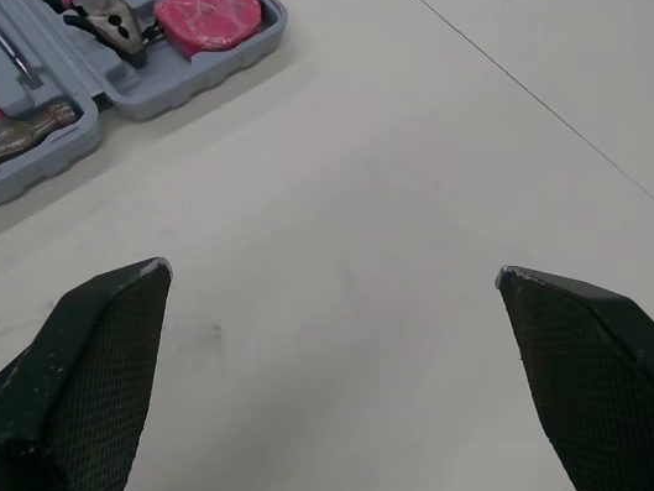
Q1. Give me the range from the camera to the point at column 156, row 170. Give it in meters.
A1. 0.257 meters

Q2. Tell me how far into the scene the point at column 141, row 359 sits, measured from the camera. Give it in meters.
A2. 0.082 meters

Q3. Seen from the camera, which is farther off, the point at column 539, row 153 or the case at column 53, row 79?
A3. the point at column 539, row 153

Q4. Distance between the point at column 115, row 313 and the case at column 53, row 79 please
Give it in meters.
A4. 0.241 meters

